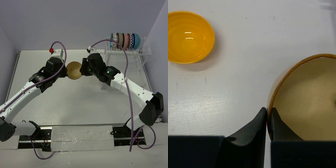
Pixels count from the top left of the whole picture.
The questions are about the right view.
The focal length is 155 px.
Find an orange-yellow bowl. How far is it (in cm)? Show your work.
Position in the image: (182, 36)
Endpoints: (182, 11), (182, 63)
Span in pixels = 63 - 11 = 52 px
Actual span ≈ 11.9 cm
Depth = focal length · actual span / span in pixels = 155 · 11.9 / 52 = 35.5 cm
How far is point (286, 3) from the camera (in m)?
0.470
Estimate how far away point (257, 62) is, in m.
0.418
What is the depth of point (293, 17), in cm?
46.9
